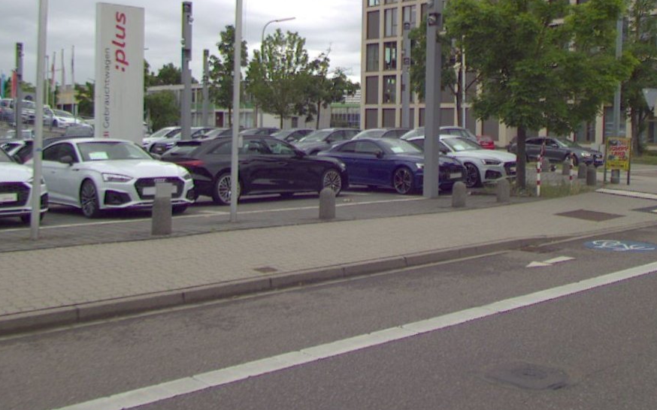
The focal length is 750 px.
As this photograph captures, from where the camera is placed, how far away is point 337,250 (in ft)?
29.8

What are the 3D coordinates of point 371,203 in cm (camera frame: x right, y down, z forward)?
(87, -3, 1508)

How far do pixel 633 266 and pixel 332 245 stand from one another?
3.56 metres

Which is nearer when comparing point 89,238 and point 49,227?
point 89,238

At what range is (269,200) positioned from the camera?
16897mm

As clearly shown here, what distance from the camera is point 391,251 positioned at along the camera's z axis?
30.3 feet

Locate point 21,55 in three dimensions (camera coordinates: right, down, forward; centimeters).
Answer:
(-1533, -715, 3685)

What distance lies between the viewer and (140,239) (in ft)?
30.8

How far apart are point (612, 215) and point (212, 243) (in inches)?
306

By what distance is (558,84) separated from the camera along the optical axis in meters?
18.9

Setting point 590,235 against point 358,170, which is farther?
point 358,170

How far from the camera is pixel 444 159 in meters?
18.1

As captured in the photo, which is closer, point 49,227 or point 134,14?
point 49,227

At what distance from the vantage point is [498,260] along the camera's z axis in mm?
9162

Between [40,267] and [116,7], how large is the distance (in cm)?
1094

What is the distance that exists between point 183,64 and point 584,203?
573 inches

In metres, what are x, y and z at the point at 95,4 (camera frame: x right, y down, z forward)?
(-5.40, -4.48, 17.02)

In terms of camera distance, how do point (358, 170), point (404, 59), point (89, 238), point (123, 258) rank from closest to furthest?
point (123, 258)
point (89, 238)
point (358, 170)
point (404, 59)

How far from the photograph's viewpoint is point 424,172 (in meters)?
17.1

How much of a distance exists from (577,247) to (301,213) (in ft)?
15.4

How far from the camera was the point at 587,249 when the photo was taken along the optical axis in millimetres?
9931

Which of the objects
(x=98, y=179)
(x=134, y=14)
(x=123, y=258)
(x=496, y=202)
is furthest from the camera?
(x=134, y=14)

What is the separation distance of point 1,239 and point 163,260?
283cm
